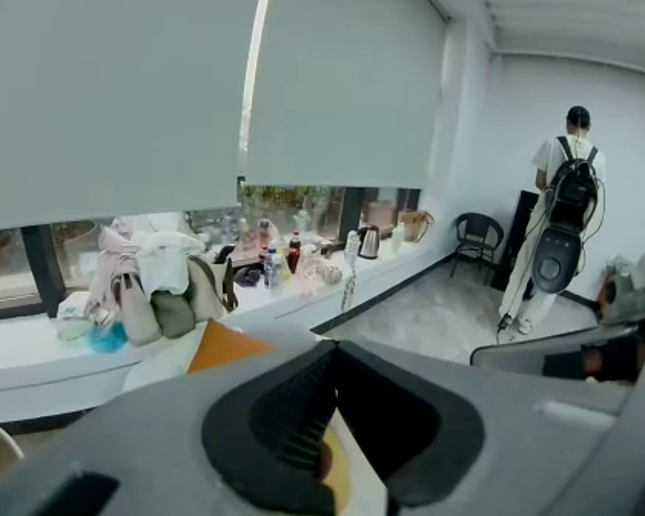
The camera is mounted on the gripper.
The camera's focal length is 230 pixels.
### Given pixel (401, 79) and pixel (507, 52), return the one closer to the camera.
Pixel (401, 79).

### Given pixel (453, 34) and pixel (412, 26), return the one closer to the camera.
Pixel (412, 26).

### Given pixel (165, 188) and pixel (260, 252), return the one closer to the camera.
Pixel (165, 188).

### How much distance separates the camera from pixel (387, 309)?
Around 1.76 m.

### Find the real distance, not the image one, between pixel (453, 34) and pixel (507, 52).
Around 1.11 m.

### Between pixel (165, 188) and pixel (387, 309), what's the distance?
Around 1.63 m.

